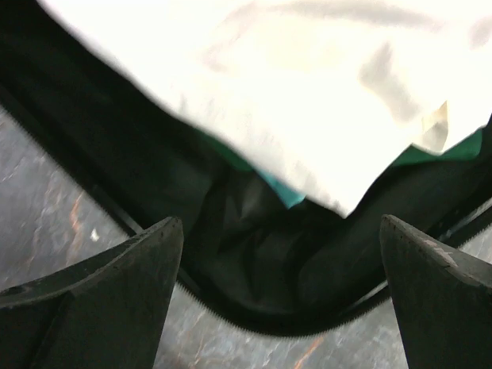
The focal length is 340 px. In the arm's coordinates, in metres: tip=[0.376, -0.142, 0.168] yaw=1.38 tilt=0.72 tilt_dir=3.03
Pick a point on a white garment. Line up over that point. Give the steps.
White garment: pixel (326, 75)
Where the gripper would land: (288, 188)
Gap right in the image ≈ 0.023 m
Gap up in the image ≈ 0.070 m
Image right, in the arm's axes = (cos(yaw), sin(yaw)) = (cos(1.38), sin(1.38)) = (0.190, 0.982)
Image up, in the arm's axes = (-sin(yaw), cos(yaw)) = (-0.982, 0.190)
Move = gap right × image right + gap up × image up = 0.023 × (0.190, 0.982) + 0.070 × (-0.982, 0.190) = (-0.064, 0.036) m
Goal = tip + move = (0.376, -0.142) + (-0.064, 0.036) = (0.312, -0.106) m
Length of the move = √((-0.064)² + 0.036²) = 0.073 m
Already lined up (within 0.02 m)? 0.073 ≥ 0.02, so no
